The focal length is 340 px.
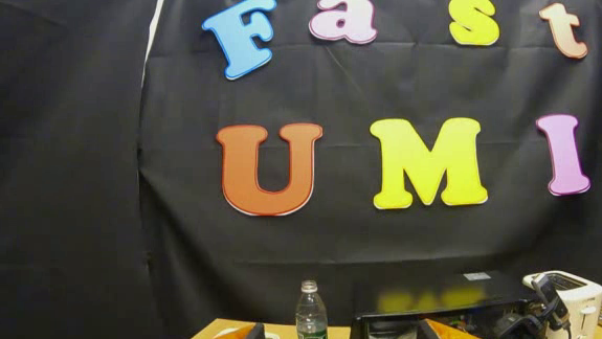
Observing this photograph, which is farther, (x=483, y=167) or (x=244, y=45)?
(x=244, y=45)

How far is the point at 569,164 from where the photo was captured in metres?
0.78

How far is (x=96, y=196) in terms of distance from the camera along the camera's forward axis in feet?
2.52

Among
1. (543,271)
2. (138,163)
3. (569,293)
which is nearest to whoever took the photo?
(569,293)

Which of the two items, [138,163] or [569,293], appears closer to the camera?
[569,293]

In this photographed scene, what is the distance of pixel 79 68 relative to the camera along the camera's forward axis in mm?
715

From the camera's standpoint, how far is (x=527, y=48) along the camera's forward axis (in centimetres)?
86.5

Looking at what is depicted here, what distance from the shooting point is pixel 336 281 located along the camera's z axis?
843 mm

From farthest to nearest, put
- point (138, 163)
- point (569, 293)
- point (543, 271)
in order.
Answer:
point (138, 163) → point (543, 271) → point (569, 293)

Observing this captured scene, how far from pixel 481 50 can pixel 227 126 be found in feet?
2.78

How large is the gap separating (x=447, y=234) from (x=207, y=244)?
66.8cm

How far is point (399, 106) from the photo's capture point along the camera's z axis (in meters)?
0.93

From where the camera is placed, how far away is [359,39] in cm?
97.8

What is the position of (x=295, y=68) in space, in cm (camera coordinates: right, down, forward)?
(-2.2, -34.9, 97.7)

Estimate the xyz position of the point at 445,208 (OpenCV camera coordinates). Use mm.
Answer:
(392, 121, 843)

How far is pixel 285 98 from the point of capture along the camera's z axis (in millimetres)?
969

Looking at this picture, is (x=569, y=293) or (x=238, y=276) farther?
(x=238, y=276)

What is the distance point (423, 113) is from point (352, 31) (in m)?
0.38

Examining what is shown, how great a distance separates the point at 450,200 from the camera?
0.85 m

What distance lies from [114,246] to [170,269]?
0.20m

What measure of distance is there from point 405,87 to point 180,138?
0.69 m

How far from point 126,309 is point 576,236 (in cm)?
134.6

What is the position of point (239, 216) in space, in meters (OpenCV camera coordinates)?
(-0.174, 0.145, 0.912)
